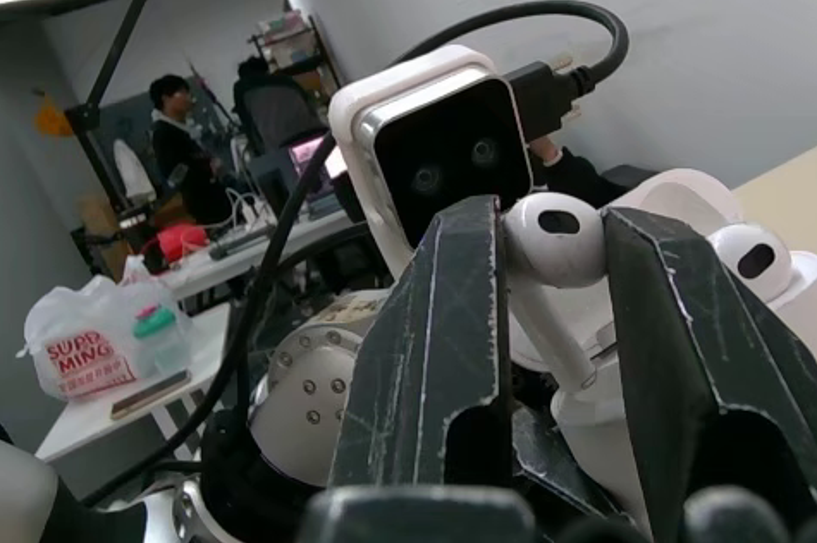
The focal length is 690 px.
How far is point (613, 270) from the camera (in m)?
0.096
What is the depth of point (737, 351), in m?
0.064
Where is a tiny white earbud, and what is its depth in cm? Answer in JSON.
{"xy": [552, 229], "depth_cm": 10.1}
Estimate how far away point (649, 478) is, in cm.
7.4
